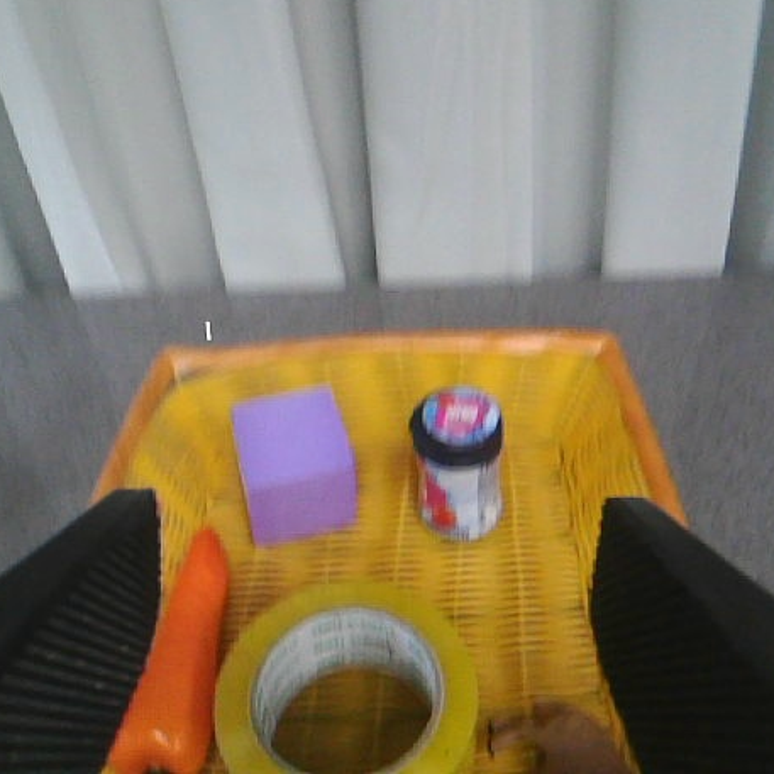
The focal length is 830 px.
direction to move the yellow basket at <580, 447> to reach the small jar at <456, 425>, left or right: left
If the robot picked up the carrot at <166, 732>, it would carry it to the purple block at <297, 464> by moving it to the right in the frame.
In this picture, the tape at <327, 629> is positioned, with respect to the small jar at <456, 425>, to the left.
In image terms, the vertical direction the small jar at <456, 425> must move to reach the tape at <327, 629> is down.
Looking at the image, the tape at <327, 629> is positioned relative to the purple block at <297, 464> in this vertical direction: down.
